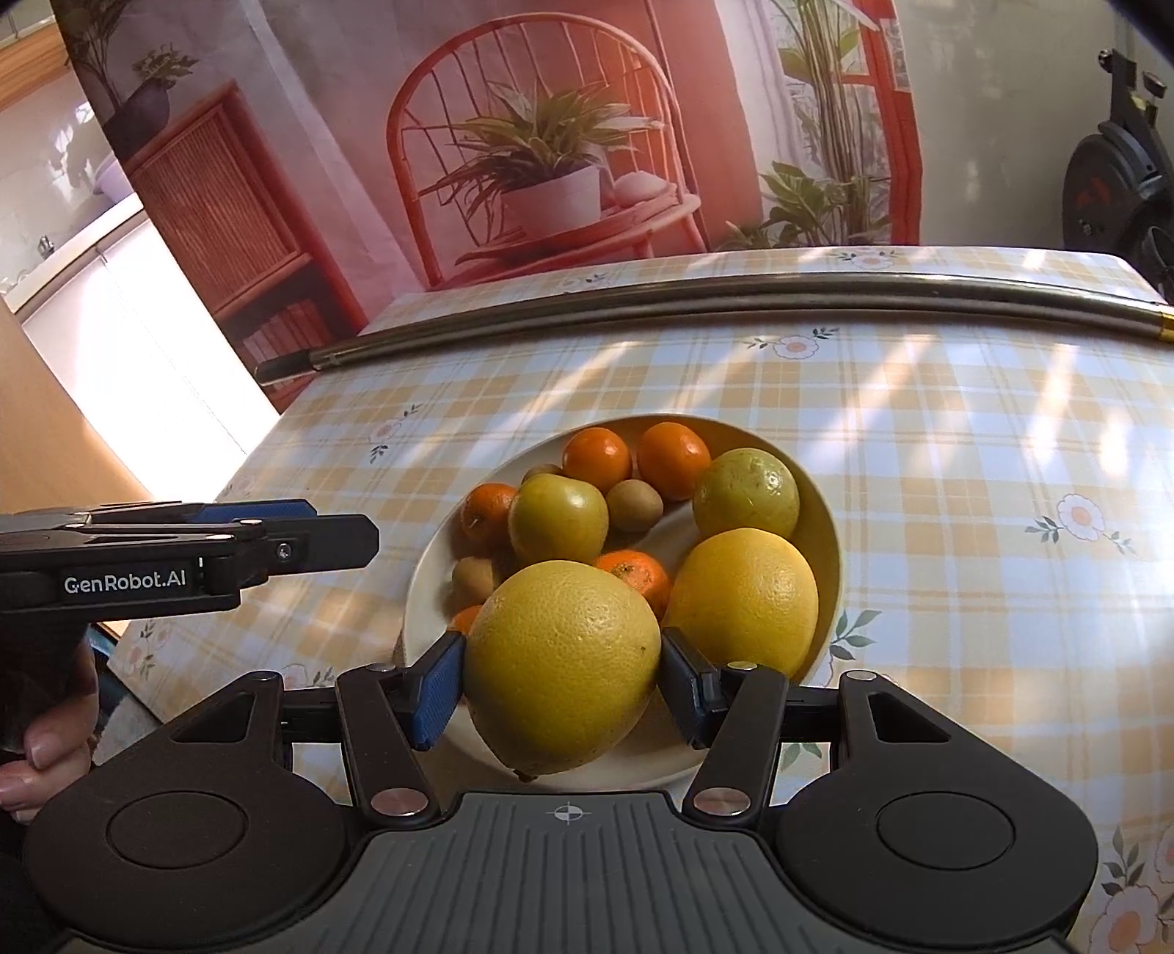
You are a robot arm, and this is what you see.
**Question:** Who is nearer to the camera, the bowl at (813, 538) or the green-yellow fruit at (564, 643)? Tell me briefly.
**Answer:** The green-yellow fruit is in front.

**Question:** How wide is the green-yellow fruit at (564, 643) where the fingers would close on it? I need it in cm. Tell me briefly.
**Answer:** Something like 4.9 centimeters.

